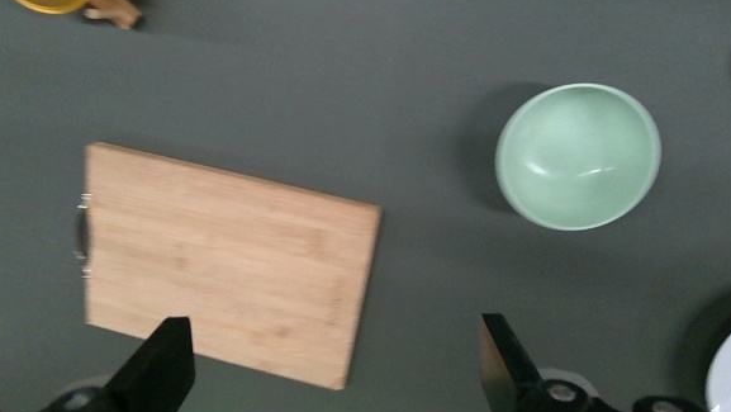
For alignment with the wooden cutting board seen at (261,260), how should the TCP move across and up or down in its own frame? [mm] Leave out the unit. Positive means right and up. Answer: -111, -83
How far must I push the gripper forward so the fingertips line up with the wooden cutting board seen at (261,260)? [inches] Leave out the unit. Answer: 15
